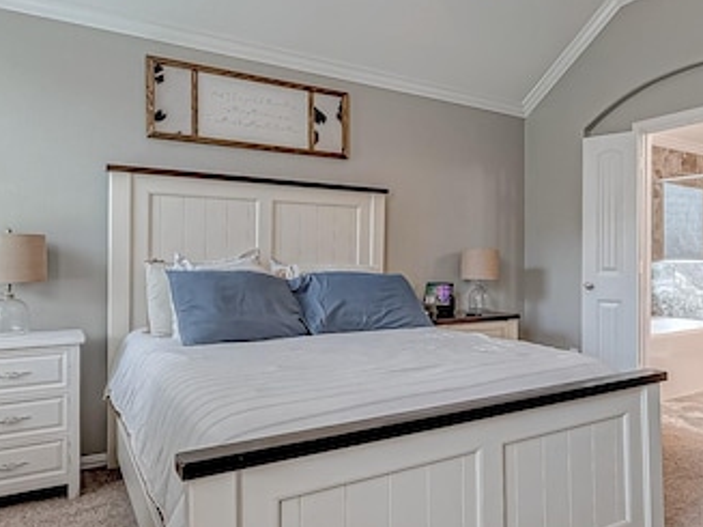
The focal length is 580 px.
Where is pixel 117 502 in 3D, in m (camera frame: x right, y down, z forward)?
(-1.03, 1.08, 2.82)

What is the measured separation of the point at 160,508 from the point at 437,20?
3237 mm

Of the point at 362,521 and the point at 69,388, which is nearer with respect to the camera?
the point at 362,521

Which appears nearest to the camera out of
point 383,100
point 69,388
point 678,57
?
point 69,388

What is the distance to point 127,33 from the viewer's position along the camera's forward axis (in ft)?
11.1

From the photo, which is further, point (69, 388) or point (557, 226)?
point (557, 226)

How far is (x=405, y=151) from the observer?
13.8 feet

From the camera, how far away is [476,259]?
165 inches

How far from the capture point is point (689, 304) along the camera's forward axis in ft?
17.2

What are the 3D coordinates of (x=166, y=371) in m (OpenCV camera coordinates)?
(-0.63, 0.37, 2.15)

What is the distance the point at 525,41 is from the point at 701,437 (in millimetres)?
2922

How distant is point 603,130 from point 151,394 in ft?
11.6

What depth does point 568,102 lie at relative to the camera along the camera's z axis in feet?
14.1

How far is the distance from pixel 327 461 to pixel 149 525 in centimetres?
87

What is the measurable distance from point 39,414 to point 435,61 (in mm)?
3129

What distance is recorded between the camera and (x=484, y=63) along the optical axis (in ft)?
13.7

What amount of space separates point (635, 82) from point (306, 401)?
3.37m

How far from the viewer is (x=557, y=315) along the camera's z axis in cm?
446

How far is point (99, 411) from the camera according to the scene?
3.31 metres

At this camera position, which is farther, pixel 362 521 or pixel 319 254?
pixel 319 254

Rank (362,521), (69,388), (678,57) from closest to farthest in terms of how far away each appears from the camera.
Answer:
(362,521), (69,388), (678,57)

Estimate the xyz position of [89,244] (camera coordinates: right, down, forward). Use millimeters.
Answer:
(-1356, -106, 3316)

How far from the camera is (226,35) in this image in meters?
3.56
